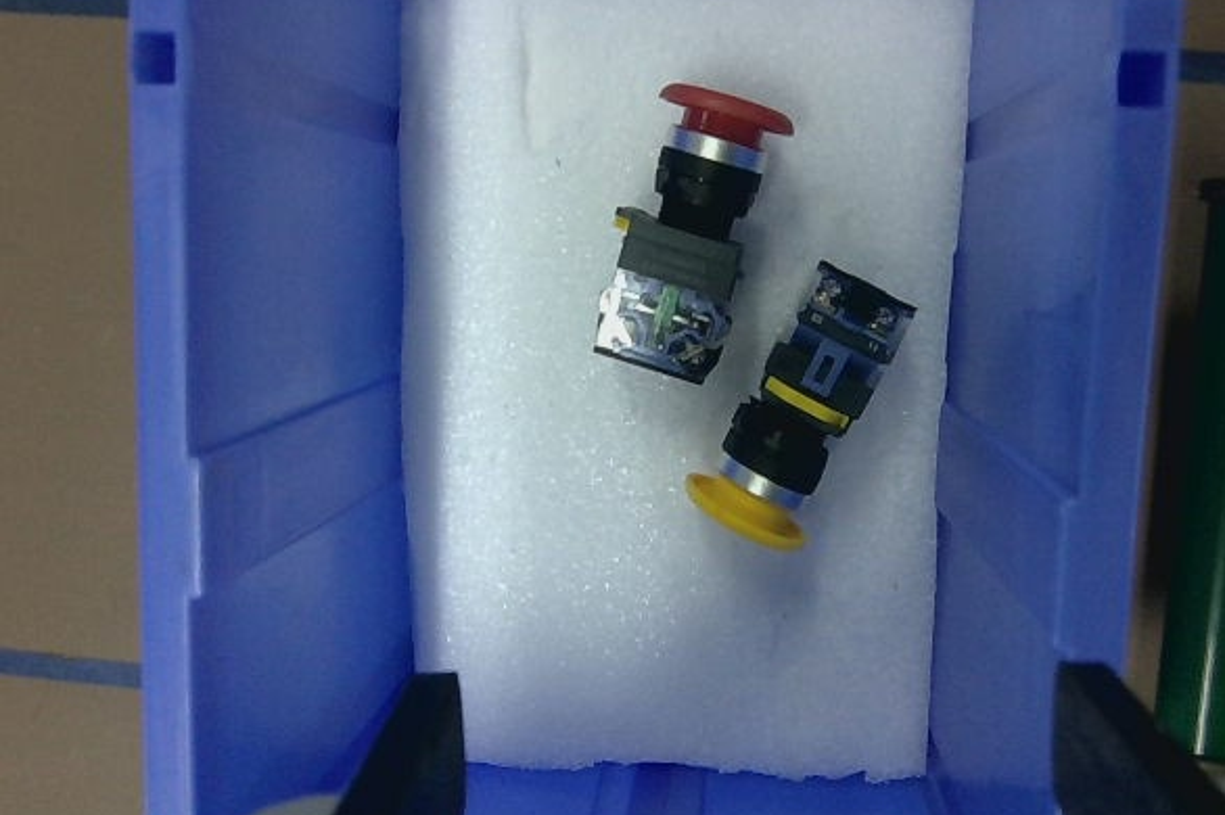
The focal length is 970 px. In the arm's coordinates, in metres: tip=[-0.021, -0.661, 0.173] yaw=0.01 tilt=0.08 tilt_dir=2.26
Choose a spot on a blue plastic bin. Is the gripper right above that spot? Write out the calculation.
Blue plastic bin: pixel (266, 1)
Going straight down, the gripper lands at: (744, 534)
Gap right in the image ≈ -0.108 m
Gap up in the image ≈ 0.136 m
Image right, in the arm's axes = (cos(yaw), sin(yaw)) = (cos(0.01), sin(0.01)) = (1.000, 0.010)
Image up, in the arm's axes = (-sin(yaw), cos(yaw)) = (-0.010, 1.000)
Move = gap right × image right + gap up × image up = -0.108 × (1.000, 0.010) + 0.136 × (-0.010, 1.000) = (-0.109, 0.135) m
Goal = tip + move = (-0.021, -0.661) + (-0.109, 0.135) = (-0.130, -0.526) m
Length of the move = √((-0.109)² + 0.135²) = 0.174 m
Lined up (within 0.02 m)? 0.174 ≥ 0.02, so no
